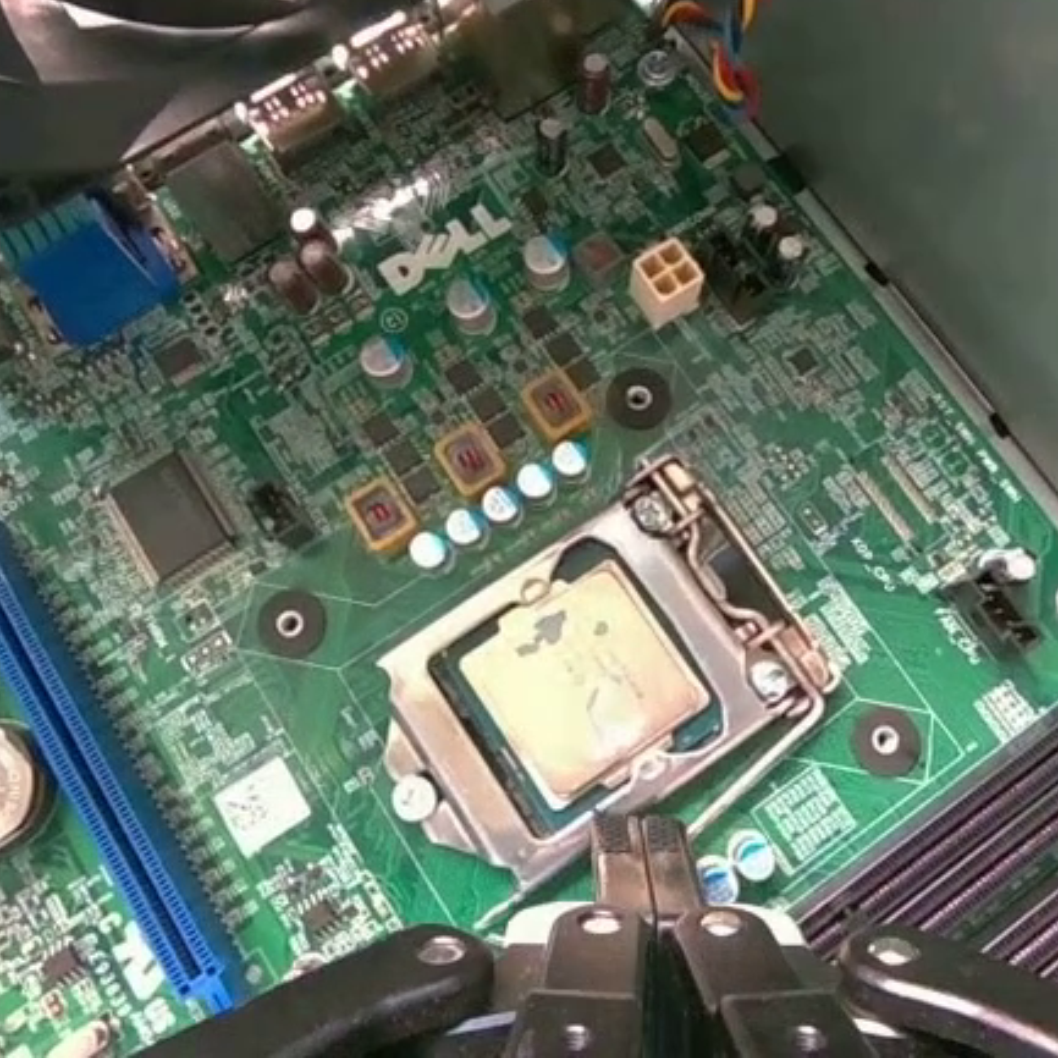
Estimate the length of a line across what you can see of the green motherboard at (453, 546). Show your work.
Actual size ~ 16.0 cm
Opposite edges: (144, 768), (852, 262)
Apparent size = sqrt((852 - 144)**2 + (768 - 262)**2) = 870 px
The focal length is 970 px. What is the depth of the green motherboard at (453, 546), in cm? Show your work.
Depth = focal length * actual size / apparent size = 970 * 16.0 / 870 = 17.8 cm
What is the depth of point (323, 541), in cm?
17.4
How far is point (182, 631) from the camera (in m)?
0.170
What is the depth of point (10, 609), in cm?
16.1
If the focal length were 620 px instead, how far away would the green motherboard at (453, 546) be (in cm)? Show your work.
Depth = focal length * actual size / apparent size = 620 * 16.0 / 870 = 11.4 cm
